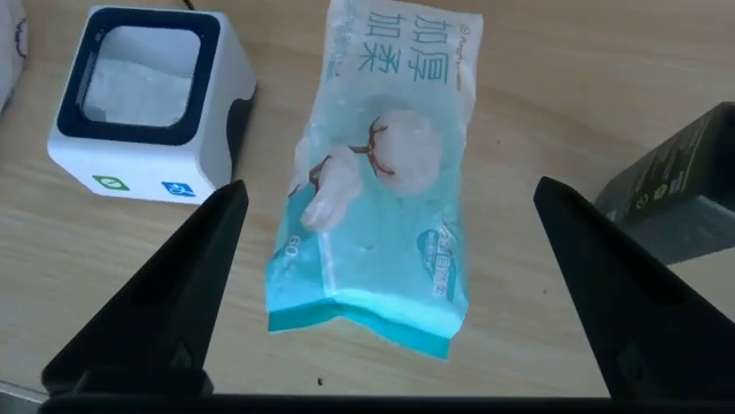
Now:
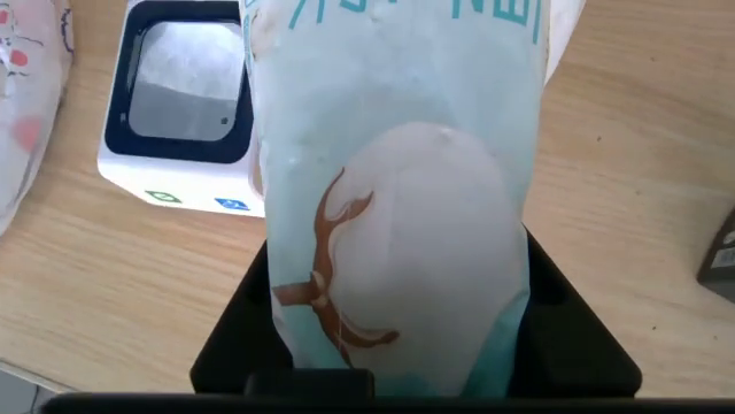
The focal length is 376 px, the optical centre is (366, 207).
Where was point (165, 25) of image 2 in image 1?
[124, 29]
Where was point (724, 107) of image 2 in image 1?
[587, 119]
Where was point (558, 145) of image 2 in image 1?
[465, 146]
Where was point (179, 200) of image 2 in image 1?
[126, 187]
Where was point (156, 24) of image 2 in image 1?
[116, 27]
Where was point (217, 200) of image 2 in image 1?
[164, 184]
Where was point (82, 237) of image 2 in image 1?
[18, 229]
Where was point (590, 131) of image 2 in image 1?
[490, 136]
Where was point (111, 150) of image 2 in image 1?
[63, 133]
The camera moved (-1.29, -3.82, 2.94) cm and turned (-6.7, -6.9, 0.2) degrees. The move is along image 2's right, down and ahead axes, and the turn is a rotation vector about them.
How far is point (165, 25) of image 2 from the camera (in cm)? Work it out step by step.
Match in image 1: (124, 29)
Lens distortion: small
With the camera's turn undone = (124, 29) rotated by (6.7, 6.9, -0.2) degrees = (170, -13)
Shift in y = -13 - 25 = -38 px
Pixels from centre = -13 - 207 = -220 px
Depth = (focal length × move down - pixels from centre × move ahead) / shift = (376 × (-3.82) - (-220) × 2.94) / (-38) = (-1436.32 - (-646.8)) / (-38) = -789.52 / (-38) = 20.8 cm
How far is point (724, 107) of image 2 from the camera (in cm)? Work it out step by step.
Match in image 1: (587, 119)
Lens distortion: small
With the camera's turn undone = (587, 119) rotated by (6.7, 6.9, -0.2) degrees = (663, 60)
Shift in x = 663 - 724 = -61 px
Pixels from centre = 663 - 366 = 297 px
Depth = (focal length × move right - pixels from centre × move ahead) / shift = (376 × (-1.29) - 297 × 2.94) / (-61) = (-485.04 - 873.18) / (-61) = -1358.22 / (-61) = 22.3 cm
